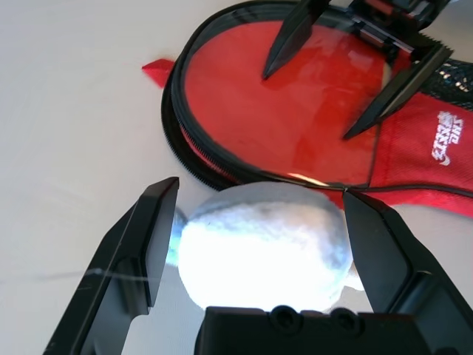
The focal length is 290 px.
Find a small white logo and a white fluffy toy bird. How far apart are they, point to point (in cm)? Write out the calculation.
Small white logo: pixel (448, 129), depth ≈ 19.3 cm
White fluffy toy bird: pixel (264, 245), depth ≈ 12.3 cm
Difference across the image ≈ 14.4 cm
Depth difference = 19.3 - 12.3 = 7.0 cm
Distance = √(difference across the image² + depth difference²) = √(14.4² + 7.0²) = 16.0 cm
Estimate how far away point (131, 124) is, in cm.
23.0
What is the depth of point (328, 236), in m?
0.12
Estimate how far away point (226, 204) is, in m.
0.13
